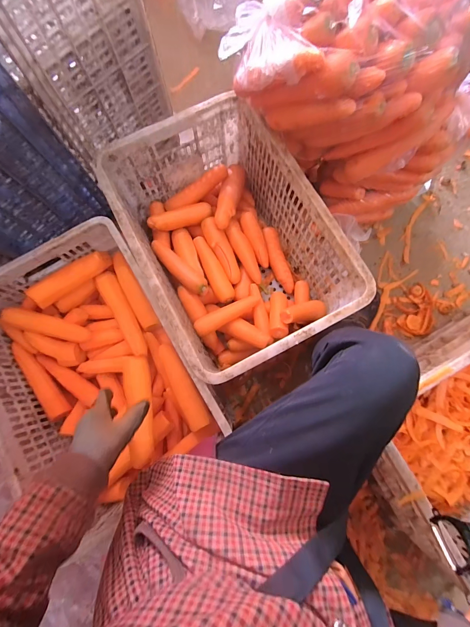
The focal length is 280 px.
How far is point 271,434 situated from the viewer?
35.1 centimetres

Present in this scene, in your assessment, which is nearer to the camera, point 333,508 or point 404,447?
point 333,508

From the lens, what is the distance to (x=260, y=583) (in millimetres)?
278

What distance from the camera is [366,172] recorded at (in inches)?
23.05

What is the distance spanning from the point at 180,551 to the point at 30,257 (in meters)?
0.537

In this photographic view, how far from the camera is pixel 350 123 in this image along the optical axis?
1.563 ft

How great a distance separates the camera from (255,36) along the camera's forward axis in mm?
453

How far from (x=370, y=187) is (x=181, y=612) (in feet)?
2.550

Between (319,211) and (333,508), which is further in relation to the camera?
(319,211)

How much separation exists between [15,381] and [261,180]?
701 millimetres

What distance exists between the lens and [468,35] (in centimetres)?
43.2

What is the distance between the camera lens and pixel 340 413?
325 mm

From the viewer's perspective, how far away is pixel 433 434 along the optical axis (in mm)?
593

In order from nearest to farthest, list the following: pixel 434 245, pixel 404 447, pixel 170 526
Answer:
pixel 170 526 < pixel 404 447 < pixel 434 245

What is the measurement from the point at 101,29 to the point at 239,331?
0.624 metres

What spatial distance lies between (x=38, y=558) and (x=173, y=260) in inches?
21.16

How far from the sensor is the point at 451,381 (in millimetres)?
608

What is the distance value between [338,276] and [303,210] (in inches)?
6.06

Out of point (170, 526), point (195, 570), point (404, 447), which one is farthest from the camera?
point (404, 447)

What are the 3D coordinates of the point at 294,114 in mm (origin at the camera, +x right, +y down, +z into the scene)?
(107, -354, 499)

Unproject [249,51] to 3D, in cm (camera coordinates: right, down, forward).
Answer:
(2.4, -43.1, 46.1)

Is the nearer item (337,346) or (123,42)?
(337,346)

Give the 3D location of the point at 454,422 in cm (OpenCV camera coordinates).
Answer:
(46.2, 23.0, 58.9)
